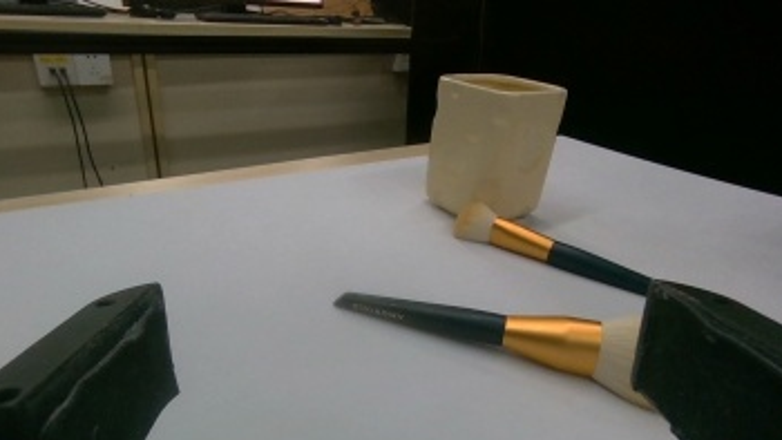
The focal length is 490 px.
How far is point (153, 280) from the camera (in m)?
0.304
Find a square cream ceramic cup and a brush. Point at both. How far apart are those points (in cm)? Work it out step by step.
Square cream ceramic cup: at (499, 112), depth ≈ 35.5 cm
Brush: at (479, 226), depth ≈ 37.3 cm
Gap in the image plane ≈ 8.3 cm
Depth gap = 37.3 − 35.5 = 1.8 cm
Total distance = √(gap in the image plane² + depth gap²) = √(8.3² + 1.8²) = 8.5 cm
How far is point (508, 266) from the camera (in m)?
0.349
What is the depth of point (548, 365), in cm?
25.2
